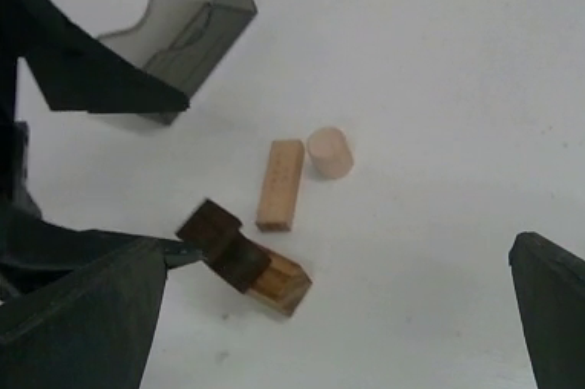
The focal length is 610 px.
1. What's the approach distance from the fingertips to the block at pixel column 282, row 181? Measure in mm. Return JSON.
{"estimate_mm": 207}
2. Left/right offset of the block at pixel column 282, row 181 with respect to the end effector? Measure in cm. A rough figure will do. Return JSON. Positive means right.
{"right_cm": -5}
